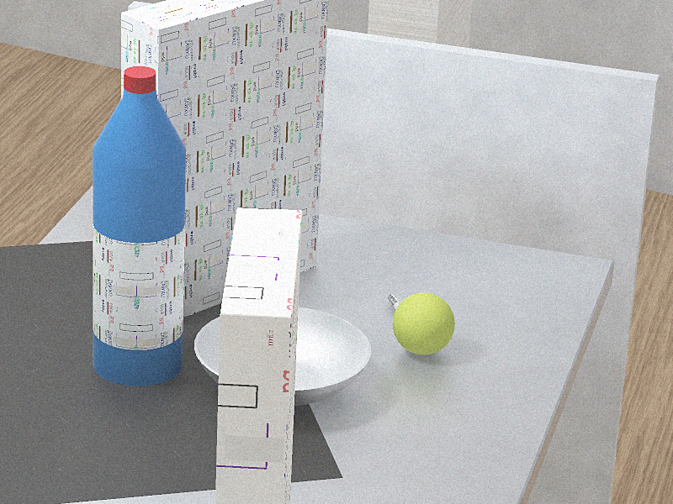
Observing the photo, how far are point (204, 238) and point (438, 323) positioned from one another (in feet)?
0.849

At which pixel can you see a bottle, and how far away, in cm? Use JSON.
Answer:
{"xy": [138, 238], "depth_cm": 218.8}

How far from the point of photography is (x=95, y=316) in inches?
88.73

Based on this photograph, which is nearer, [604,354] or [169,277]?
[169,277]

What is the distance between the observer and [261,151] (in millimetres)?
2382

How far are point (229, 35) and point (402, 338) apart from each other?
1.139 ft

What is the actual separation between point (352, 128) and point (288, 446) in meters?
0.866

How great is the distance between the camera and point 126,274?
2.205 metres

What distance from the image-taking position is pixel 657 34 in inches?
179.24

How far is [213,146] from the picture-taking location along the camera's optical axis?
2.330 m

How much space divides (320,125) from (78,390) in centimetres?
40.0

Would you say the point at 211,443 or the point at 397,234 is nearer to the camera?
the point at 211,443

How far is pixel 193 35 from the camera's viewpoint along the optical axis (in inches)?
88.85

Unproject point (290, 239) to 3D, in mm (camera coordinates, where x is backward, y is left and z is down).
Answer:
(-1892, 37, -10)

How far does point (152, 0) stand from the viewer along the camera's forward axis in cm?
504.0

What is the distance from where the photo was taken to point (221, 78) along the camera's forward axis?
230.4 centimetres

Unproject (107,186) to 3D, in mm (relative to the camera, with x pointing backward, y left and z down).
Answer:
(-2175, 215, -62)

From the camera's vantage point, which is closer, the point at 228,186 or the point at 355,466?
the point at 355,466
